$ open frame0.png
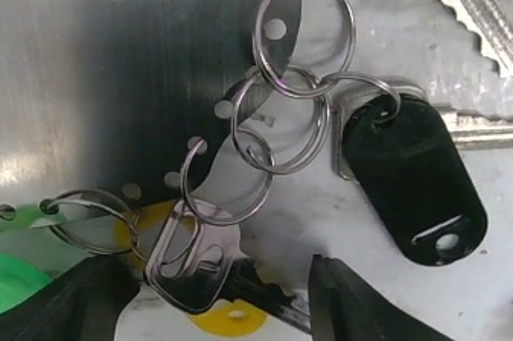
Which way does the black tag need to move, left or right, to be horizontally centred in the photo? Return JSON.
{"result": "left"}
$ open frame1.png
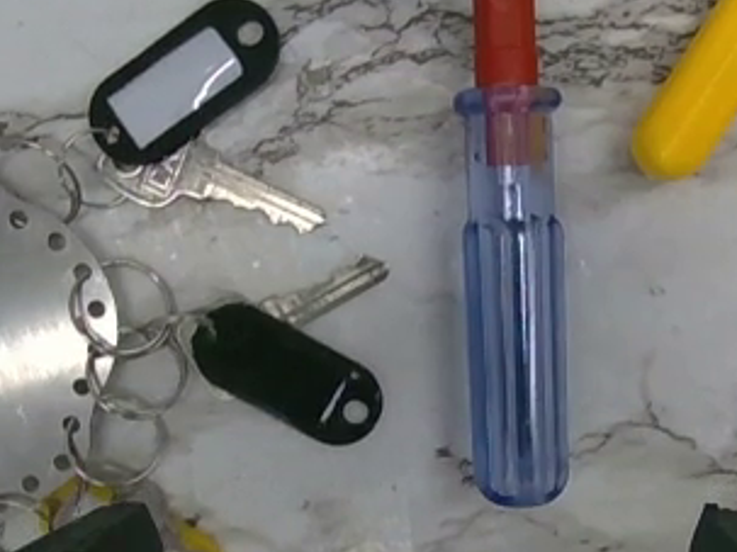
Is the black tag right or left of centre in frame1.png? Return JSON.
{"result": "left"}
